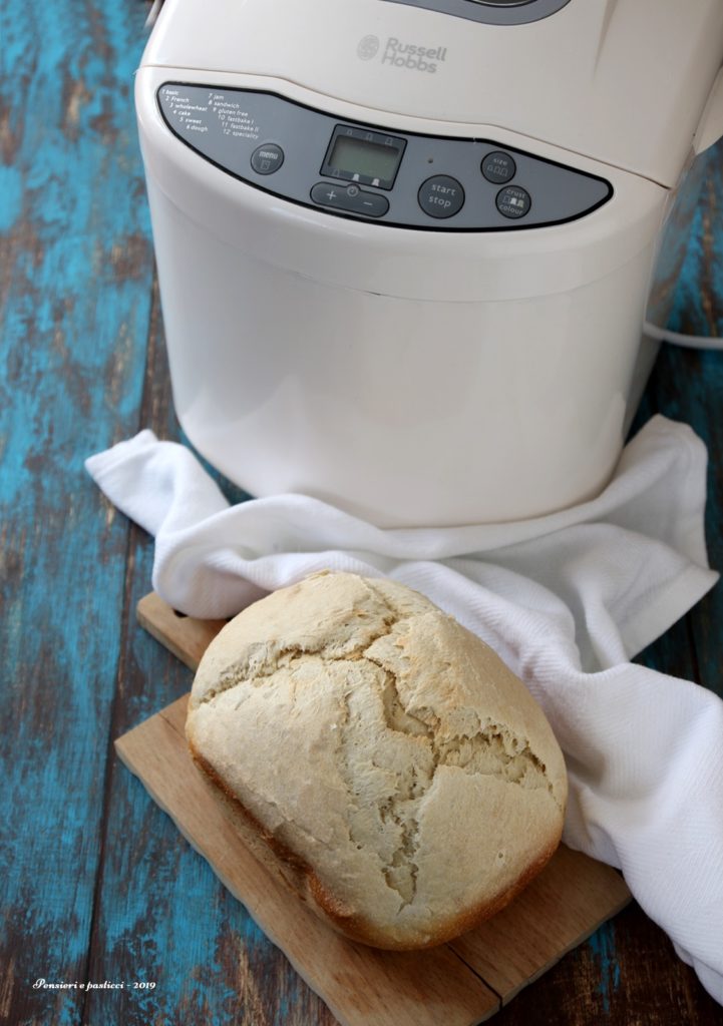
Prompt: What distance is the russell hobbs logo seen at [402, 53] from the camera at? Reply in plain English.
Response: The camera is separated from the russell hobbs logo seen at [402, 53] by 85.9 centimetres.

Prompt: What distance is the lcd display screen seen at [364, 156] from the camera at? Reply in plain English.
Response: The camera is separated from the lcd display screen seen at [364, 156] by 84.8 centimetres.

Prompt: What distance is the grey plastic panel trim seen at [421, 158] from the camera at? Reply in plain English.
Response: The camera is separated from the grey plastic panel trim seen at [421, 158] by 84.4 centimetres.

